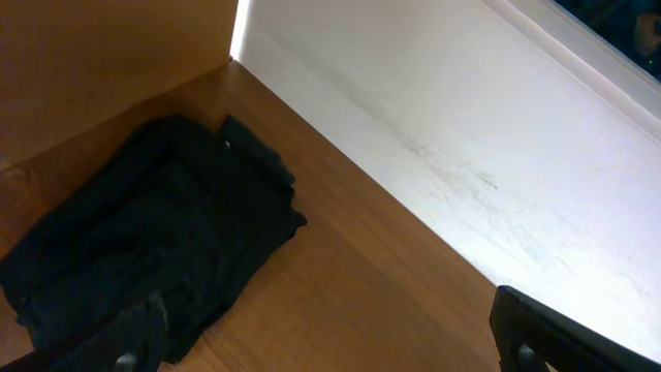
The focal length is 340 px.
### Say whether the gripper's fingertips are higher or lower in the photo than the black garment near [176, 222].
lower

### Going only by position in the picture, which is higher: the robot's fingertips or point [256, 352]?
the robot's fingertips

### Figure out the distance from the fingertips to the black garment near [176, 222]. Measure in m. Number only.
0.383

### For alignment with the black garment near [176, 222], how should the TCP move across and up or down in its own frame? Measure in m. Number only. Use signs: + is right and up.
(-0.196, -0.155)

